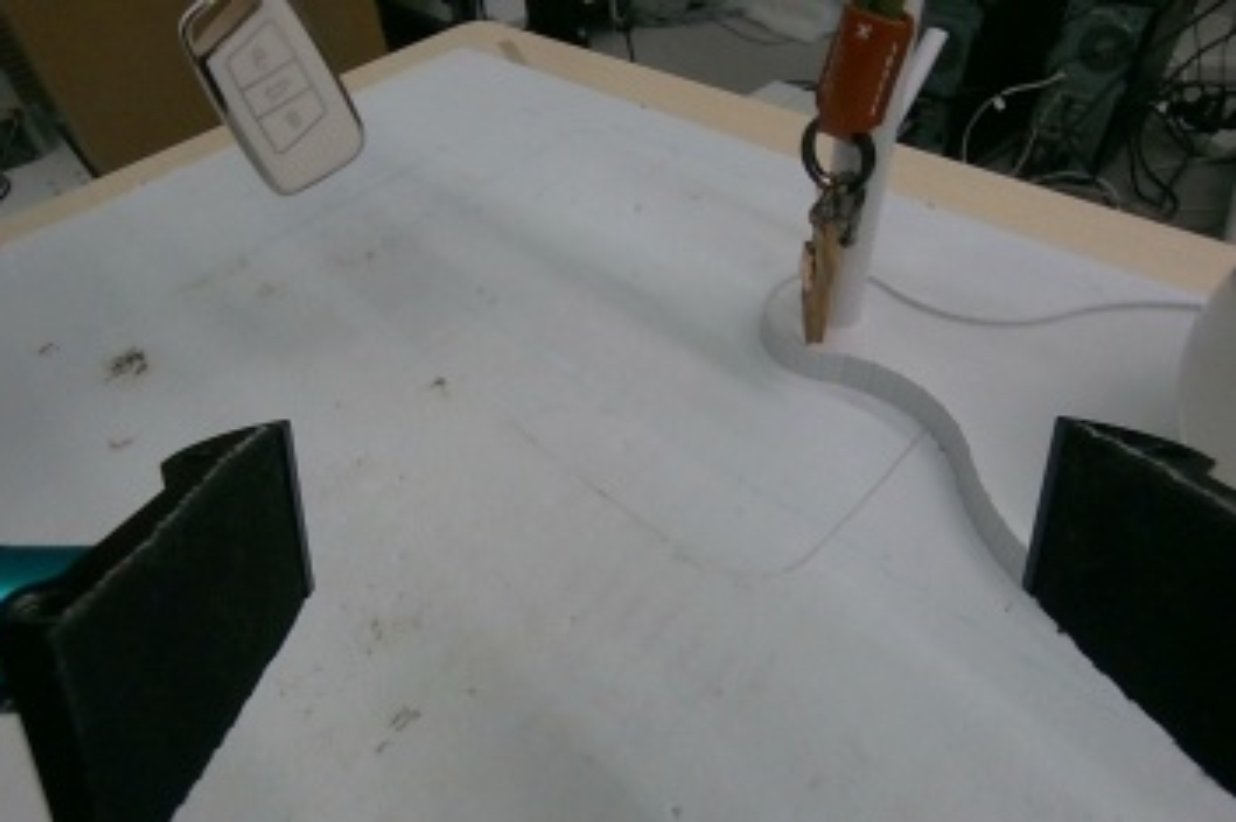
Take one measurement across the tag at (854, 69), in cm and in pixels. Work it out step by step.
Physical size ≈ 2.0 cm
Edges: (829, 61), (895, 84)
Apparent size = √((895 − 829)² + (84 − 61)²) = 70 px
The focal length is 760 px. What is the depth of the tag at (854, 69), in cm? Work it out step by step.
Depth = focal length × physical size ÷ apparent size = 760 × 2.0 ÷ 70 = 21.7 cm
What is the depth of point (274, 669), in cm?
24.1
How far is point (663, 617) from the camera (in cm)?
24.2
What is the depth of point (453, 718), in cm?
22.5
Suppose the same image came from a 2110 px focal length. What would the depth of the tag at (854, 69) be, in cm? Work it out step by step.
Depth = focal length × physical size ÷ apparent size = 2110 × 2.0 ÷ 70 = 60.3 cm
